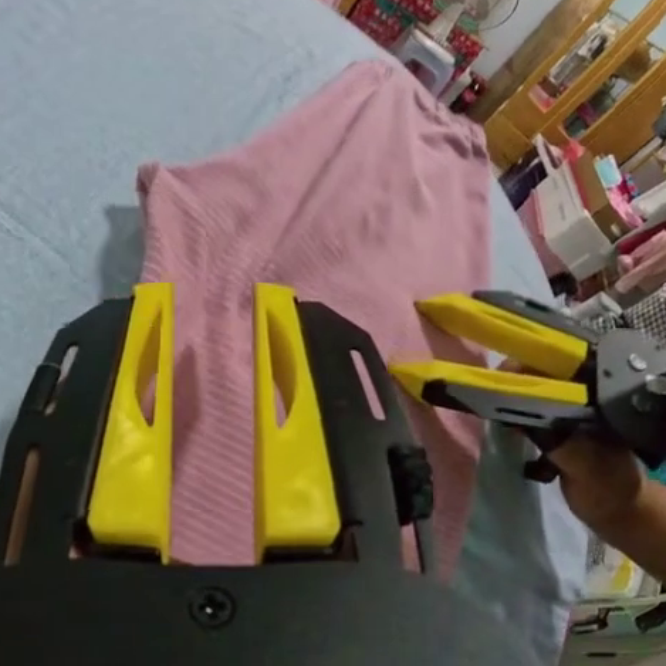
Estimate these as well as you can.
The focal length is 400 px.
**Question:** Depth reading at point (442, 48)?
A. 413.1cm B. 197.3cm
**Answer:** B. 197.3cm

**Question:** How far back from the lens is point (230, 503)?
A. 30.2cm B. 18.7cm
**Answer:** B. 18.7cm

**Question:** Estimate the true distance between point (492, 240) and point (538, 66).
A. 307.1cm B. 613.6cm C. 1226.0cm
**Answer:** A. 307.1cm

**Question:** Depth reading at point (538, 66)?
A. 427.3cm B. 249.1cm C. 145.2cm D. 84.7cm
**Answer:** B. 249.1cm

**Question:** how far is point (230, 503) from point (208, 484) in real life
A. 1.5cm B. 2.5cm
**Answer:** A. 1.5cm

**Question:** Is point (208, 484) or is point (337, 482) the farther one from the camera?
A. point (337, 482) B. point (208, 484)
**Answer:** B. point (208, 484)

